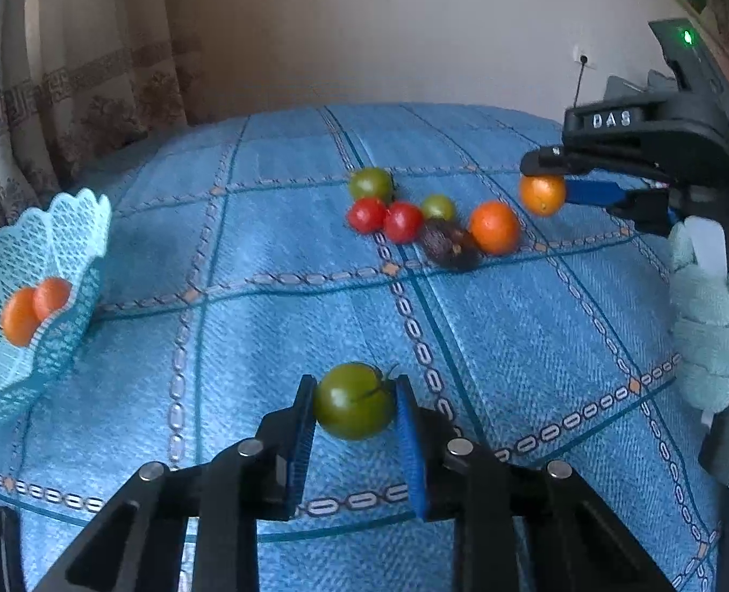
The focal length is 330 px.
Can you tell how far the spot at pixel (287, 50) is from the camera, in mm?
About 841mm.
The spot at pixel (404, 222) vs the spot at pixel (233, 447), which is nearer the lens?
The spot at pixel (233, 447).
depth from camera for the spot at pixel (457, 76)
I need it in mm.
About 993mm.
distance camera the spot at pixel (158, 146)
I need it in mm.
About 370mm.
